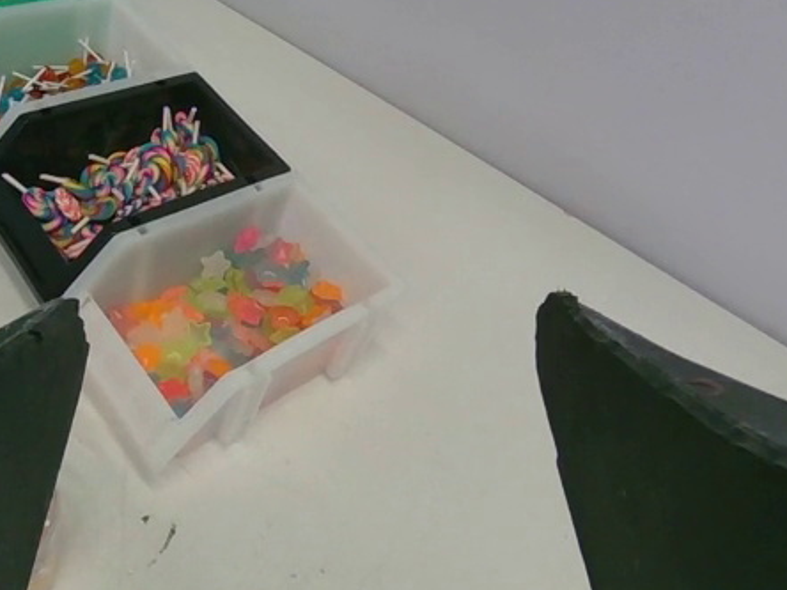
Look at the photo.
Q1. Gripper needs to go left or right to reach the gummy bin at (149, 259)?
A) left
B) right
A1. A

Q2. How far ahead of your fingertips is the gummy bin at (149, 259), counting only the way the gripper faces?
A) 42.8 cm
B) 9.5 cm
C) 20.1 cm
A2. C

